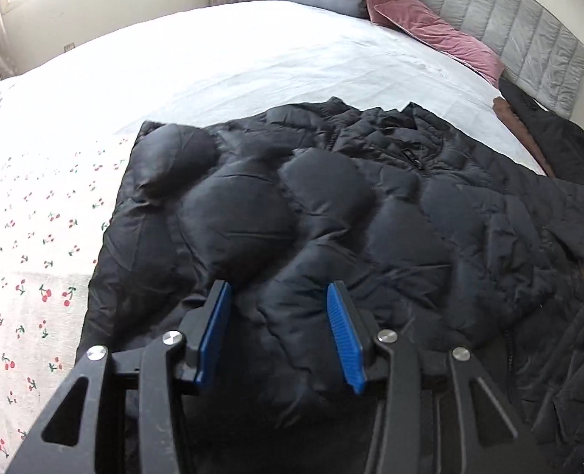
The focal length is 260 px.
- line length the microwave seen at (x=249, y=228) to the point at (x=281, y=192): not in this picture
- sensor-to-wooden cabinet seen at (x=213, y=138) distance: not found
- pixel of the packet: not in this picture
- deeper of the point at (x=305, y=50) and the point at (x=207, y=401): the point at (x=305, y=50)
